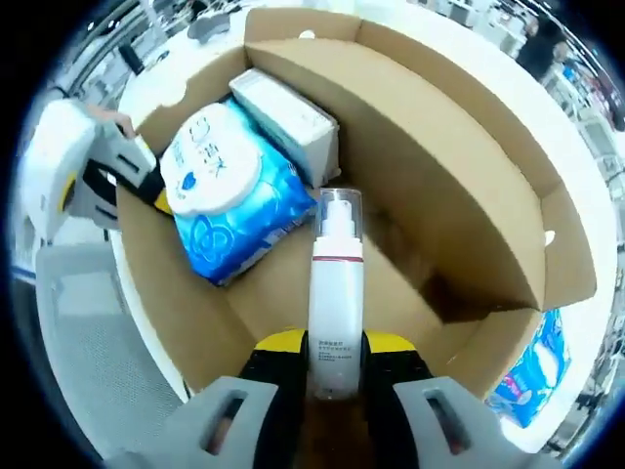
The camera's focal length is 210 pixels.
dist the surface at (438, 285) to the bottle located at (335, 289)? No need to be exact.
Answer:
4 inches
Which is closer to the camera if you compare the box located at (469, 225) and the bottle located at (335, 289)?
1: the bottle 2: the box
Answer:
2
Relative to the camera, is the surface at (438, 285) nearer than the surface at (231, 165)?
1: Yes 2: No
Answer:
2
